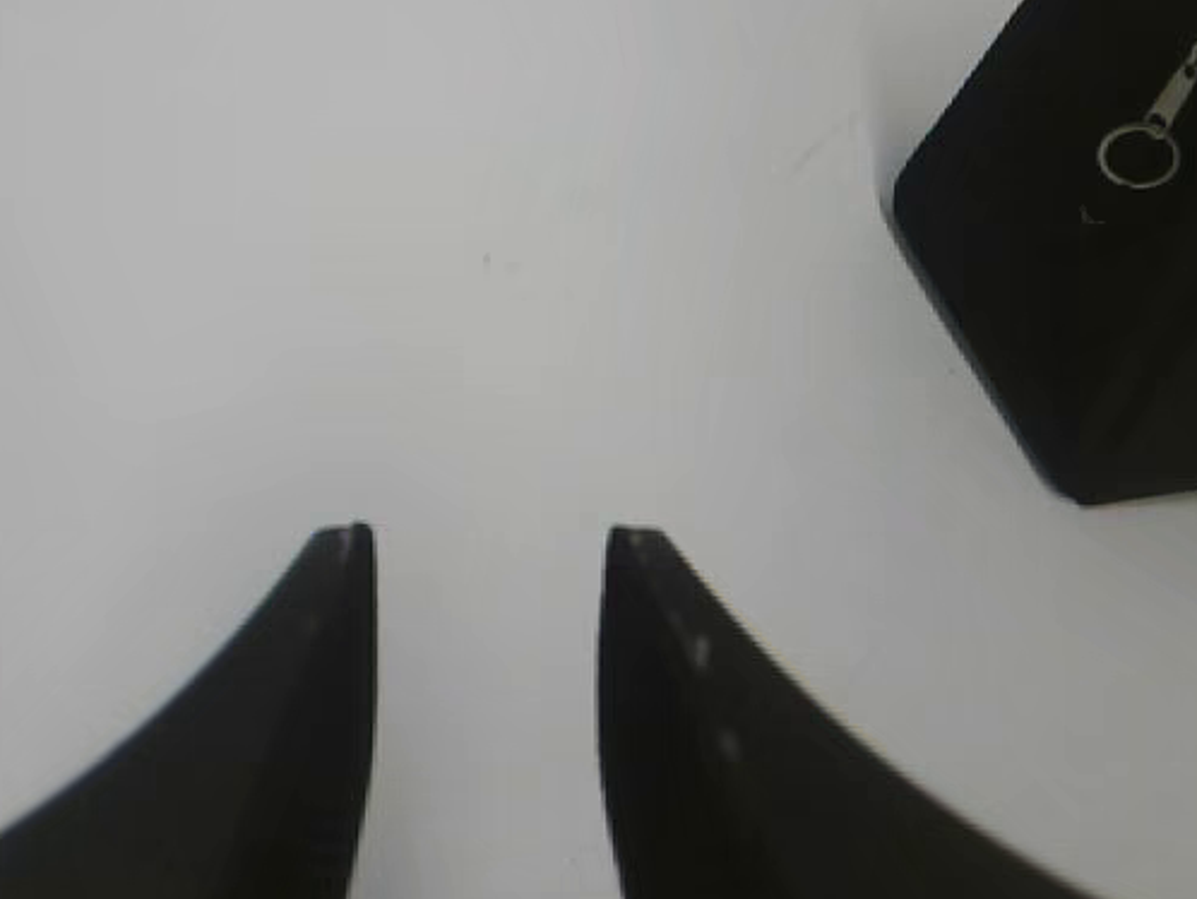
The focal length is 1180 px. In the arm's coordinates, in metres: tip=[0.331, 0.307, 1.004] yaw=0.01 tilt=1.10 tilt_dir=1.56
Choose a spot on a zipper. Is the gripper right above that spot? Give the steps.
Zipper: pixel (1152, 126)
Where the gripper would land: below the picture
Gap right in the picture ~ 0.222 m
Gap up in the picture ~ 0.244 m
Picture right, in the arm's axes = (cos(yaw), sin(yaw)) = (cos(0.01), sin(0.01)) = (1.000, 0.010)
Picture up, in the arm's axes = (-sin(yaw), cos(yaw)) = (-0.010, 1.000)
Move = gap right * picture right + gap up * picture up = 0.222 * (1.000, 0.010) + 0.244 * (-0.010, 1.000) = (0.220, 0.246) m
Goal = tip + move = (0.331, 0.307) + (0.220, 0.246) = (0.551, 0.553) m
Length of the move = sqrt(0.220**2 + 0.246**2) = 0.330 m
Lined up (within 0.02 m)? 0.330 >= 0.02, so no
